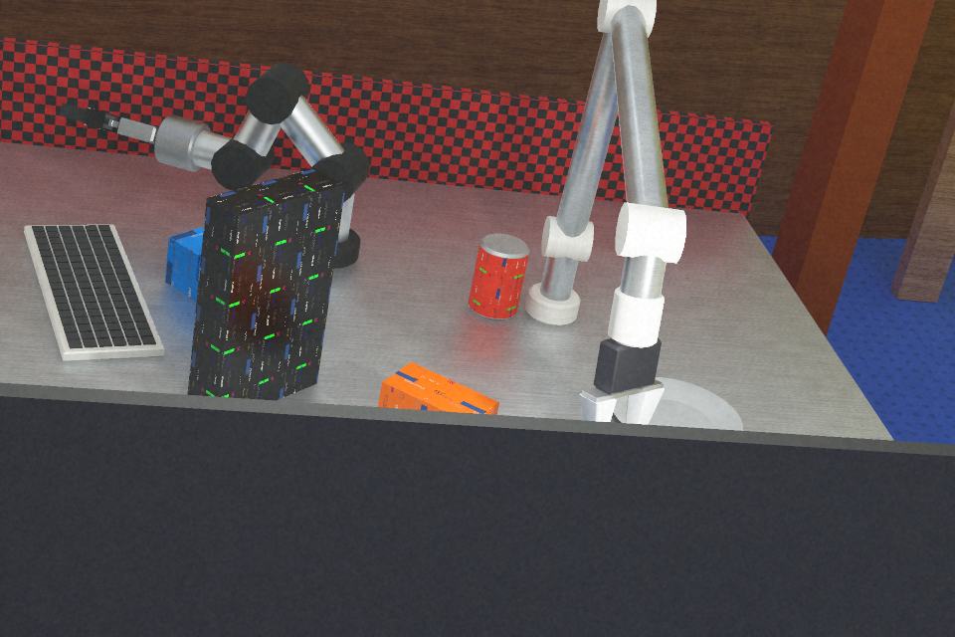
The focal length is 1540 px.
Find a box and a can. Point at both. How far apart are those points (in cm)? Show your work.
Box: at (265, 287), depth ≈ 186.4 cm
Can: at (498, 277), depth ≈ 223.5 cm
Gap across the image ≈ 28.9 cm
Depth gap = 223.5 - 186.4 = 37.1 cm
Straight-line distance = √(gap across the image² + depth gap²) = √(28.9² + 37.1²) = 47.0 cm
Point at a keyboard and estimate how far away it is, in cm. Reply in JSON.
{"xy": [92, 293], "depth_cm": 210.6}
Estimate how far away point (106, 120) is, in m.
2.306
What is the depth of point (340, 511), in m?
1.352
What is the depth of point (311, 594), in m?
1.395
